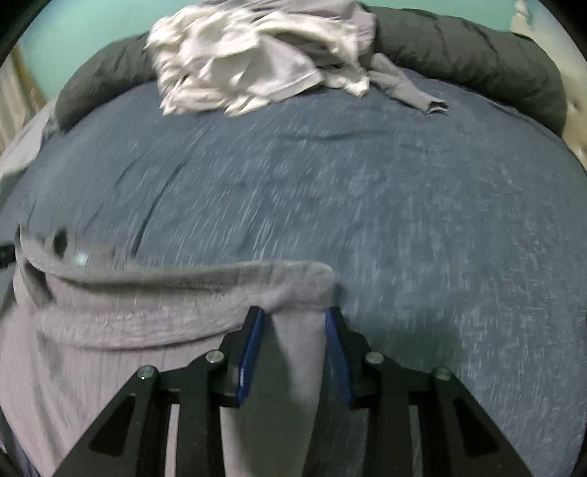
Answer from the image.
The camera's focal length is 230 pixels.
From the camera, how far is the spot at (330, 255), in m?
0.17 meters
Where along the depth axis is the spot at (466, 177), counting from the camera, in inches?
8 inches
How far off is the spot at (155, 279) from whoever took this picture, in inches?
6 inches
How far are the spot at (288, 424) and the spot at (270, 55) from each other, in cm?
40 centimeters
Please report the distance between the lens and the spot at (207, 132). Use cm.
30 centimeters
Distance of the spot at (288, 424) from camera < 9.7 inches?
Yes
